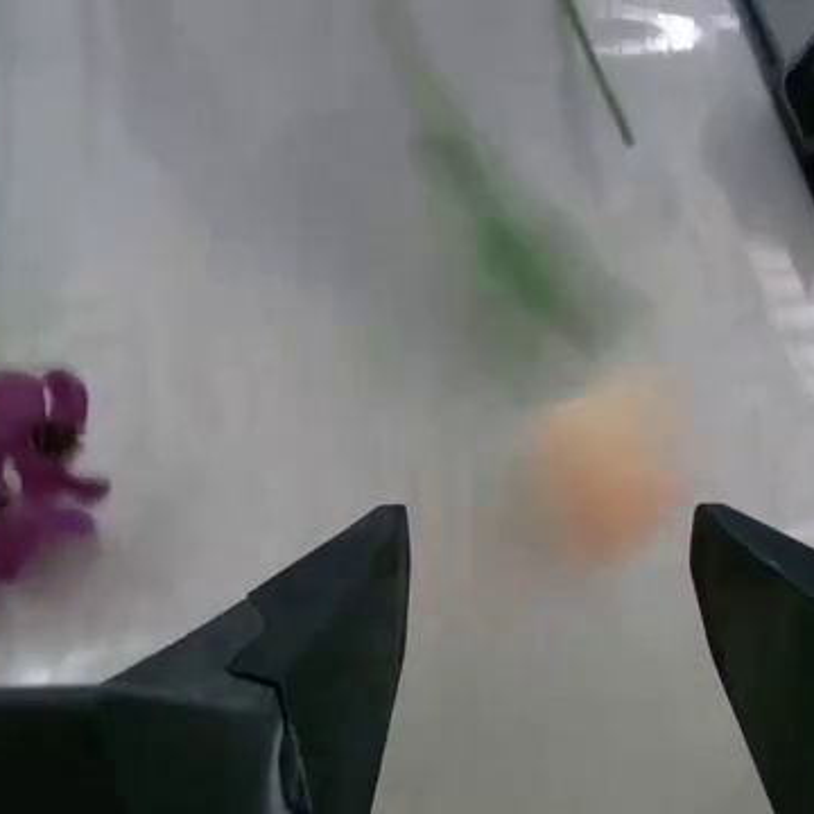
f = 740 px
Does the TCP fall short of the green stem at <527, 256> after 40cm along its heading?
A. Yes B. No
B. No
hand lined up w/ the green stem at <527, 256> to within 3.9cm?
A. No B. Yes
B. Yes
